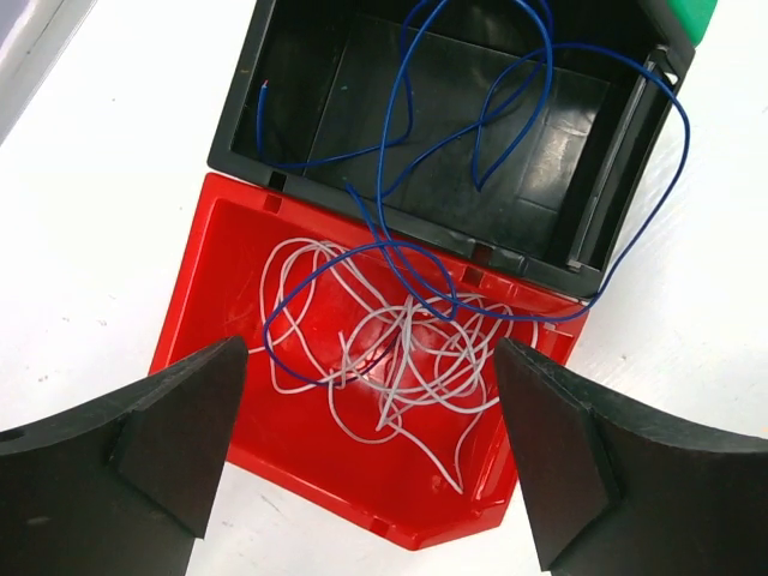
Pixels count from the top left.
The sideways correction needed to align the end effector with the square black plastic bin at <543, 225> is 8.8 centimetres to the right.
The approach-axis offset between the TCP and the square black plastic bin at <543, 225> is 10.2 centimetres.
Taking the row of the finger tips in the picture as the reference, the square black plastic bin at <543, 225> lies above it.
